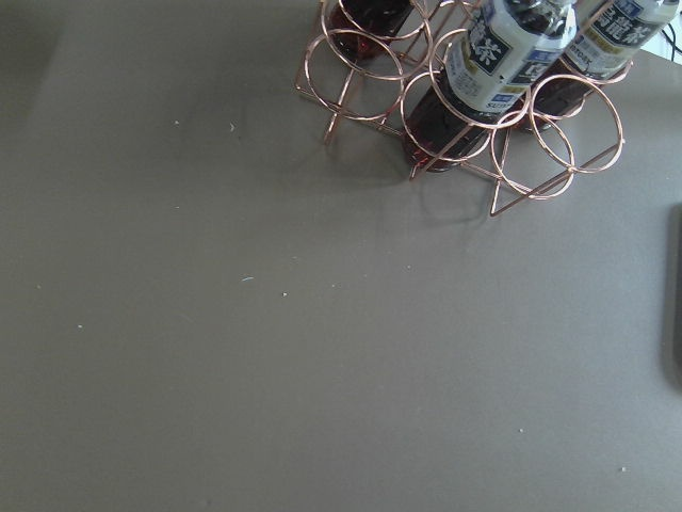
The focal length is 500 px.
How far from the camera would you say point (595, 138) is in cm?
54.7

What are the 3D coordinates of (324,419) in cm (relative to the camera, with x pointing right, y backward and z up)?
(-1.4, -39.7, -12.9)

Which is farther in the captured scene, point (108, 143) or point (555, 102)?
point (555, 102)

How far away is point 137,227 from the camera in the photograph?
39.4cm

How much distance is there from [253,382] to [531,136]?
37.6 centimetres

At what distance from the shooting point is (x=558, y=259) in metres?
0.496

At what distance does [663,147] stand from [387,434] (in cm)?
46.3

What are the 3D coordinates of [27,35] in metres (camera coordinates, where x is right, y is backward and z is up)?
(-0.260, -0.406, 0.184)

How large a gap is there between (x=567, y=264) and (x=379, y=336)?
215mm

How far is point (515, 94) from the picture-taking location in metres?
0.358

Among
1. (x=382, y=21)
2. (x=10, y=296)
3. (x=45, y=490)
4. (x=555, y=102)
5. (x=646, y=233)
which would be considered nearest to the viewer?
(x=45, y=490)

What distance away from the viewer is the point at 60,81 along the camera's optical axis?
40.5cm

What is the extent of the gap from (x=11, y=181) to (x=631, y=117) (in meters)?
0.625

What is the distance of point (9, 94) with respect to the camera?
39.2 cm

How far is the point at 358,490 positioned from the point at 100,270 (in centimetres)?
26.3

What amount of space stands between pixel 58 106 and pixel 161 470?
0.974ft

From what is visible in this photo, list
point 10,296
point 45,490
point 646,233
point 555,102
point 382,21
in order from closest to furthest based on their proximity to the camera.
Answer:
point 45,490 < point 10,296 < point 382,21 < point 555,102 < point 646,233

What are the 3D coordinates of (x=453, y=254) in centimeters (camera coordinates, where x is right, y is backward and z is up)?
(10.5, -46.5, 0.4)

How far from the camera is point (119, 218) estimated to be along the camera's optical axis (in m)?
0.392

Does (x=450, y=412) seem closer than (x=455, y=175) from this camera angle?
Yes

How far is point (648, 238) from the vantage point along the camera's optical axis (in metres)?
0.533

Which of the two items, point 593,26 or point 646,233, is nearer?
point 593,26

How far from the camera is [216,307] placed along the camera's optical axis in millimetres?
396
